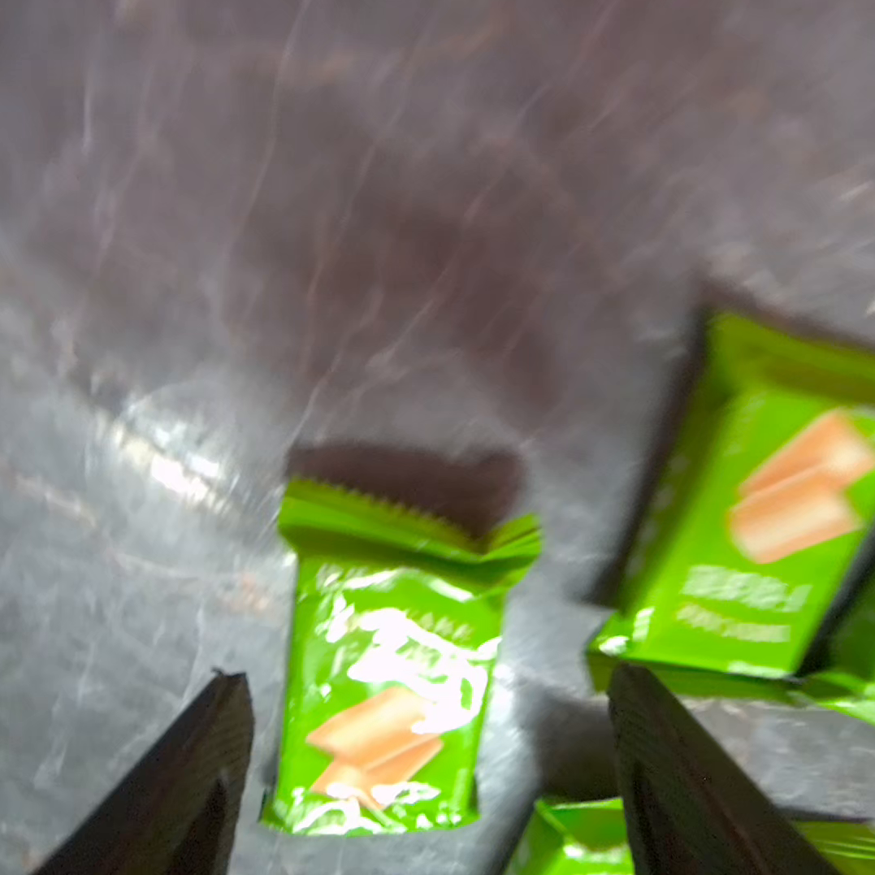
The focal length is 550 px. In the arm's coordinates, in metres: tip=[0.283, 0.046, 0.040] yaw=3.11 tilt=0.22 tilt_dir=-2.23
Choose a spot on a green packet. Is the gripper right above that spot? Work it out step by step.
Green packet: pixel (389, 664)
Spot straight below the gripper: (422, 625)
Error right in the image ≈ -0.007 m
Error up in the image ≈ -0.008 m
Image right, in the arm's axes = (cos(yaw), sin(yaw)) = (cos(3.11), sin(3.11)) = (-1.000, 0.032)
Image up, in the arm's axes = (-sin(yaw), cos(yaw)) = (-0.032, -1.000)
Move = error right * image right + error up * image up = -0.007 * (-1.000, 0.032) + (-0.008) * (-0.032, -1.000) = (0.007, 0.008) m
Target = tip + move = (0.283, 0.046) + (0.007, 0.008) = (0.290, 0.054) m
Distance to move = sqrt(0.007^2 + 0.008^2) = 0.011 m
Lined up (within 0.02 m)? 0.011 < 0.02, so yes
